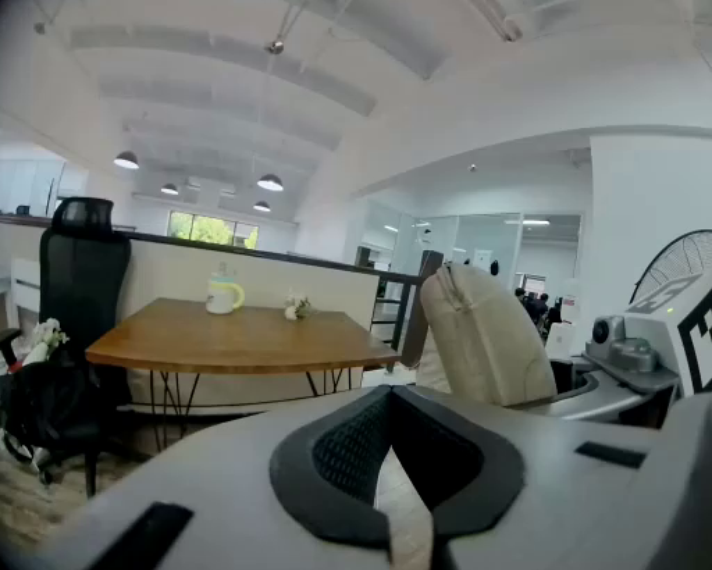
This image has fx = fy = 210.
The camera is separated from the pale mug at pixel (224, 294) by 2.8 feet.
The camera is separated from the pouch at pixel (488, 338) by 0.3 feet.
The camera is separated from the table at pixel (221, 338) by 2.1 feet.
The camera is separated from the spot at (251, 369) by 1.7 feet.
